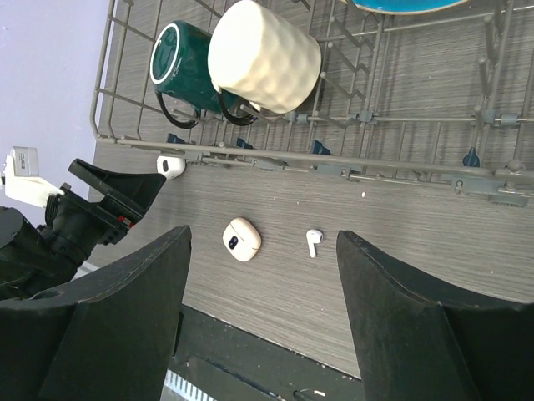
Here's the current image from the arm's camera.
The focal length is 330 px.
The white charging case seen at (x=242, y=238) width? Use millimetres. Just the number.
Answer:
52
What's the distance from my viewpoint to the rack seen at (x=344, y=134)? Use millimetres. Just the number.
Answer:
361
